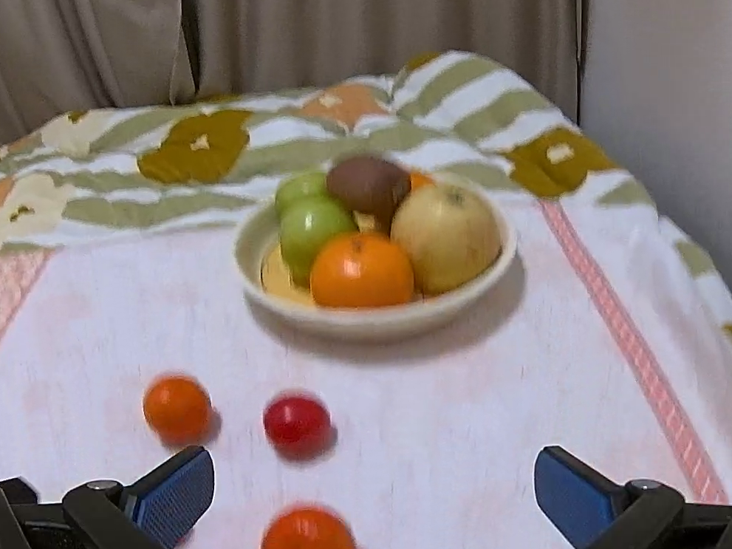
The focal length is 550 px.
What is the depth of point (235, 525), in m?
0.25
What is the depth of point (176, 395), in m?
0.27
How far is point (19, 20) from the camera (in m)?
1.10
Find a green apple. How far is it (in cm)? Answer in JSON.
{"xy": [311, 222], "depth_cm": 35.8}
